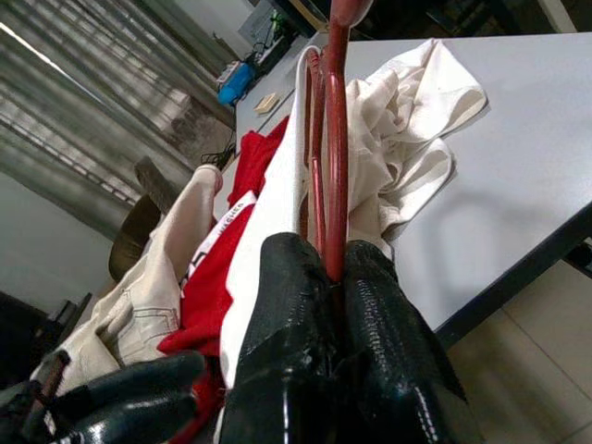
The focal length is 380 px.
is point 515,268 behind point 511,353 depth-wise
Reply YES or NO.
NO
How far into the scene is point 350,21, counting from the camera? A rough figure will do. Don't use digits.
eight centimetres
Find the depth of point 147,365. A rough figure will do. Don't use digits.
nineteen centimetres
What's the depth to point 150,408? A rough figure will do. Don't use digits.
seventeen centimetres
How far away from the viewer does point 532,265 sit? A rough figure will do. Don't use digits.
seventeen centimetres
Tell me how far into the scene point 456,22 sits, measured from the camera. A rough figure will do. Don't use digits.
eighty-nine centimetres
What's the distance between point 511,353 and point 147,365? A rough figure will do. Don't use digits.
ninety-one centimetres
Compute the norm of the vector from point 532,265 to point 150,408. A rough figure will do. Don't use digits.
nineteen centimetres
